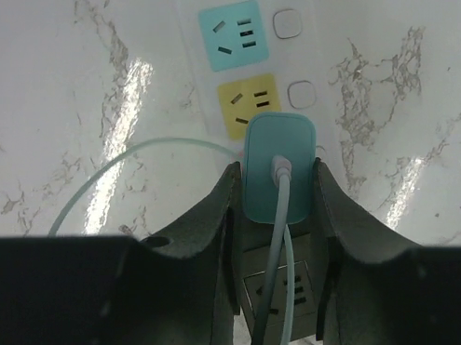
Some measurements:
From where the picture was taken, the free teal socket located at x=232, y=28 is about 20.5 centimeters away.
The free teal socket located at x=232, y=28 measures 3.4 centimeters across.
